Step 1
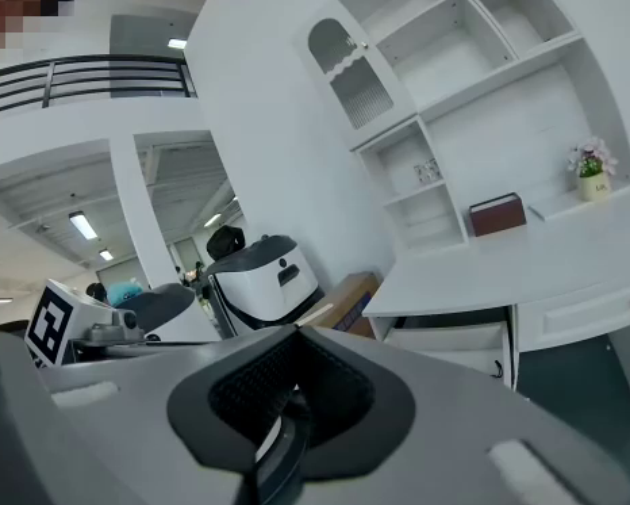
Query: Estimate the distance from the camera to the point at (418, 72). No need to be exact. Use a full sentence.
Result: The point at (418, 72) is at a depth of 64 cm.
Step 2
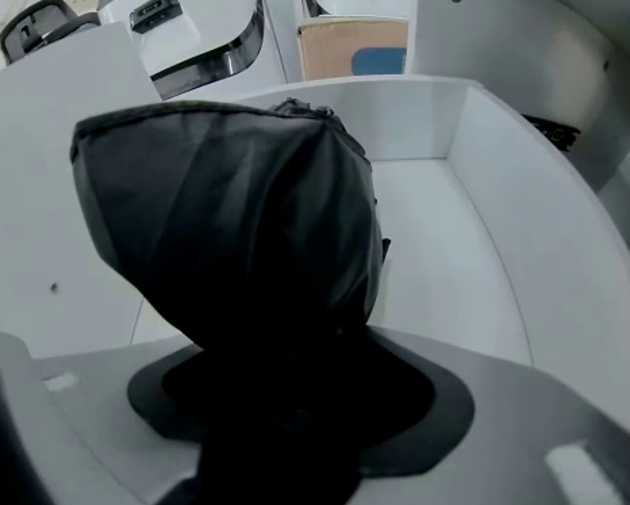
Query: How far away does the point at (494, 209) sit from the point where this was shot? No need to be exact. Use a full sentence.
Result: From where the picture was taken, the point at (494, 209) is about 12 cm away.
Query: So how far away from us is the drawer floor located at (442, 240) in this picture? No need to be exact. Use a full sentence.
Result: The drawer floor located at (442, 240) appears at a camera distance of 14 cm.
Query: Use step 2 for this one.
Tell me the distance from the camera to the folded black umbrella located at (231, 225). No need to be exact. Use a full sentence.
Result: The depth of the folded black umbrella located at (231, 225) is 6 cm.
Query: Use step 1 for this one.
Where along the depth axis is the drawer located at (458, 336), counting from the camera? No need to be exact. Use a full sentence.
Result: The photo places the drawer located at (458, 336) at a depth of 49 cm.
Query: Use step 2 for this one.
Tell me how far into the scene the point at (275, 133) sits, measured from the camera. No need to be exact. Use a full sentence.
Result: The scene depth at the point at (275, 133) is 6 cm.
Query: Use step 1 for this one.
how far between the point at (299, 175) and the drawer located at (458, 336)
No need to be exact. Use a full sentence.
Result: The straight-line distance between the point at (299, 175) and the drawer located at (458, 336) is 117 cm.
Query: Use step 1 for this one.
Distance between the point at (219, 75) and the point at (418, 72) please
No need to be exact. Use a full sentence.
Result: The real-world distance between the point at (219, 75) and the point at (418, 72) is approximately 171 cm.
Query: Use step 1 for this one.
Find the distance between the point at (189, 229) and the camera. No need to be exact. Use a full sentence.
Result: The distance from the camera to the point at (189, 229) is 423 cm.
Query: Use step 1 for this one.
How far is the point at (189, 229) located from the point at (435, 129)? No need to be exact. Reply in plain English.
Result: Straight-line distance, the point at (189, 229) to the point at (435, 129): 490 cm.
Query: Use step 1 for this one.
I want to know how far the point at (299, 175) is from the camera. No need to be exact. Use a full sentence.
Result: The scene depth at the point at (299, 175) is 125 cm.
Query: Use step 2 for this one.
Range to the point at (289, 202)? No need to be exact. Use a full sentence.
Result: The point at (289, 202) is at a depth of 7 cm.
